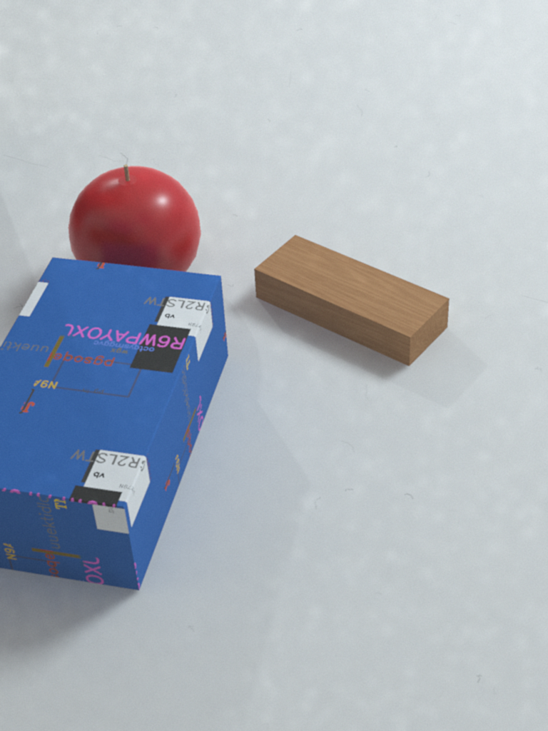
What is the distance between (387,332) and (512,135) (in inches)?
10.06

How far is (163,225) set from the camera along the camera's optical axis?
0.74 m

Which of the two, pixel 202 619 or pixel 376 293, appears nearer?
pixel 202 619

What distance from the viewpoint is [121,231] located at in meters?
0.74

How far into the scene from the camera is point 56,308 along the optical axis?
27.09 inches

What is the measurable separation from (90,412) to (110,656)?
0.388 feet

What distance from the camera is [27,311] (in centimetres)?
68.7

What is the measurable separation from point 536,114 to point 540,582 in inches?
16.98

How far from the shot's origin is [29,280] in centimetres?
80.7

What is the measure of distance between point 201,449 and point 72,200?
0.26m

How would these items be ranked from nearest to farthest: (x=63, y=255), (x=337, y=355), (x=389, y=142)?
1. (x=337, y=355)
2. (x=63, y=255)
3. (x=389, y=142)

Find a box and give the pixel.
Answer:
(103, 414)

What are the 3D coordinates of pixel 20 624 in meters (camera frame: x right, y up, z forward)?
(-0.121, -0.124, 0.608)

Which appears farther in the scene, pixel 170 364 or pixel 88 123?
pixel 88 123

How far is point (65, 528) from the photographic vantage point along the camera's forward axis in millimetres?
599

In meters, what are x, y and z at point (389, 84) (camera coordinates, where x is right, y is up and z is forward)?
(0.089, 0.214, 0.969)

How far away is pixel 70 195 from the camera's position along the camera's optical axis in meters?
0.88

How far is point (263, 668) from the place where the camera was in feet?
1.92
